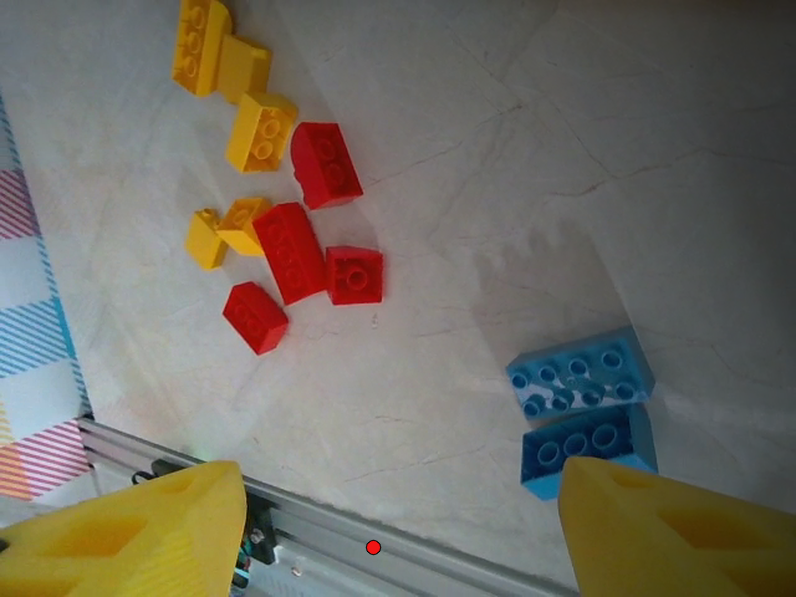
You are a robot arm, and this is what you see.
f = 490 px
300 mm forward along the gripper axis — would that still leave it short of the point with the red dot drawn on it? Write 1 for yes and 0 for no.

0

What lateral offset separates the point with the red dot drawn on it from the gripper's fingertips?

17 mm left, more or less.

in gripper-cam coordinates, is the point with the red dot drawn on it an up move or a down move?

Shift down, then it points at the point with the red dot drawn on it.

